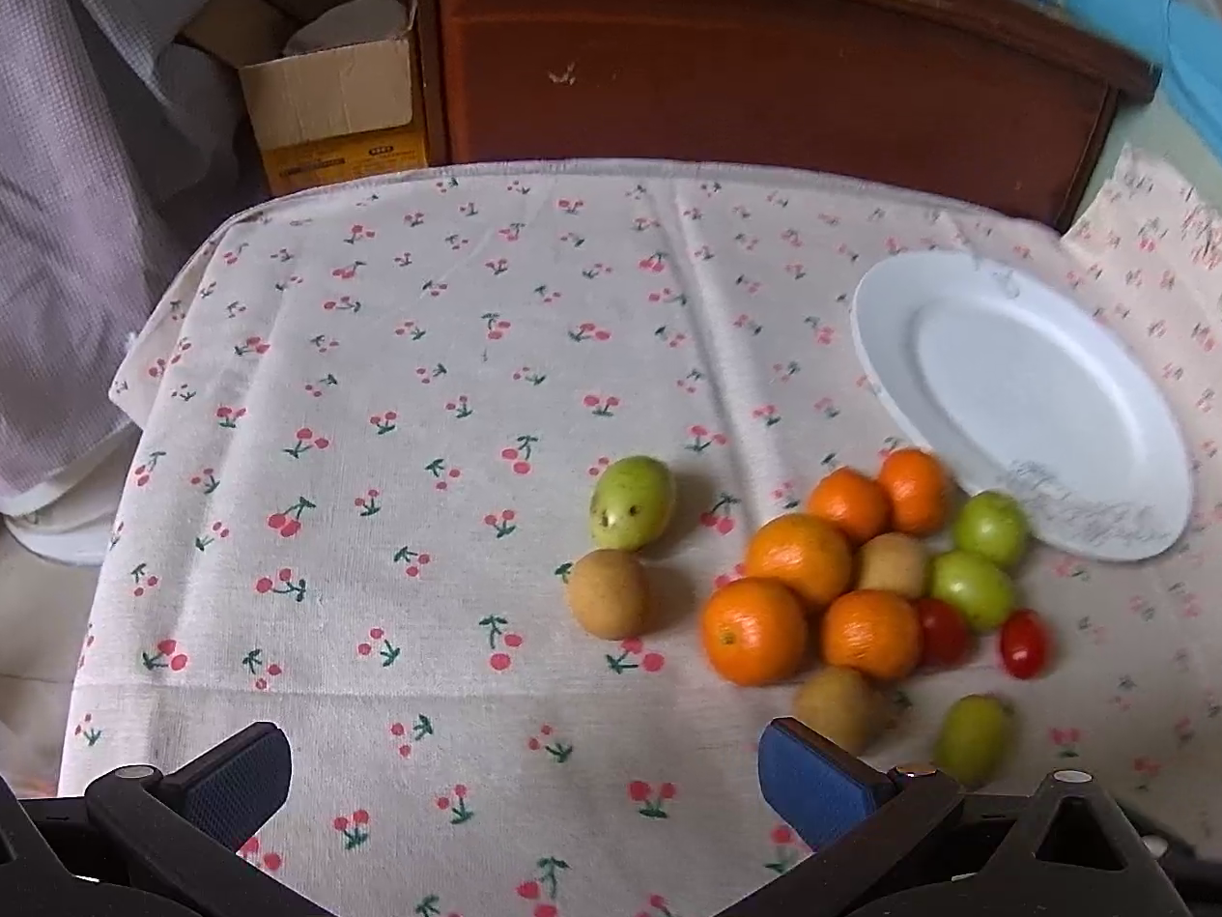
Straight-line distance, the dark wooden headboard @ (767, 71) to the brown round fruit @ (608, 594)? (in cm) Number only. Answer: 31.7
Give me the width of the brown round fruit @ (608, 594), please. (in cm) Number only. Answer: 2.5
What's the as-the-crow-flies distance from the yellow-green oval fruit @ (632, 502) to the cherry-print tablecloth @ (429, 467)? (in cm) Number only. Answer: 8.0
How far from the camera would you say the cherry-print tablecloth @ (429, 467) is? (in cm) Number only. Answer: 26.3
